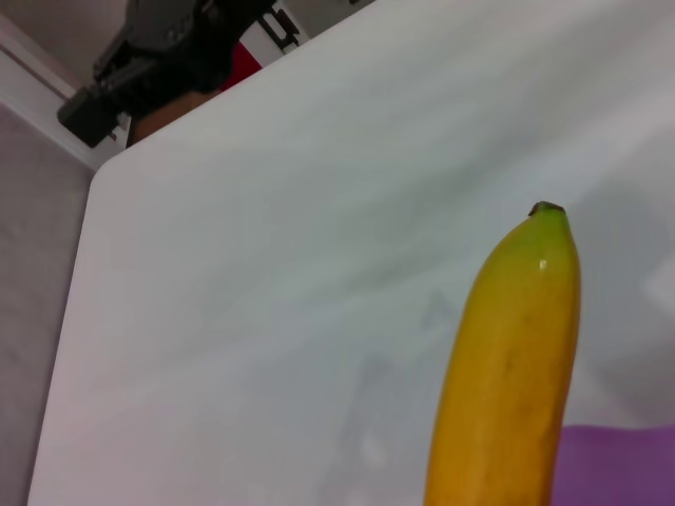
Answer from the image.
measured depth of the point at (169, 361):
501 millimeters
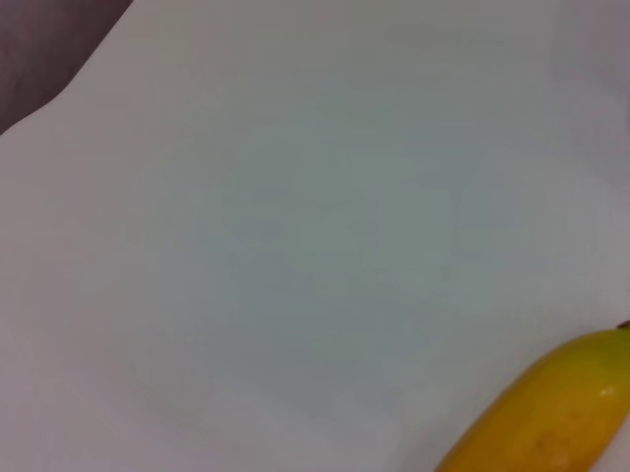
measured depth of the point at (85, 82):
347 millimeters
